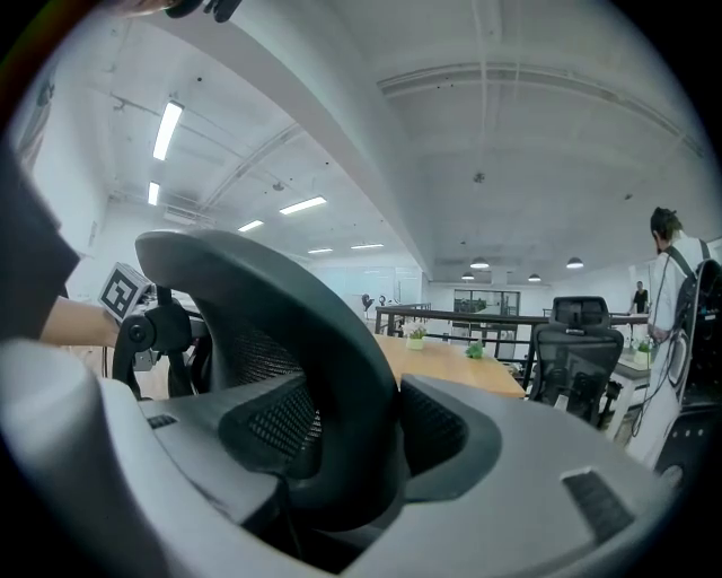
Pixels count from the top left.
By my estimate, the surface at <408, 259> is seventeen feet from the camera.
The distance from the camera to the surface at <423, 315> is five feet.
The camera is separated from the surface at <254, 224> by twelve feet.
The range offset of the surface at <293, 175> beyond the surface at <475, 368> is seven feet.
The surface at <434, 190> appears at a camera distance of nine feet.
The z-distance from the camera to the surface at <225, 210> is twelve feet.
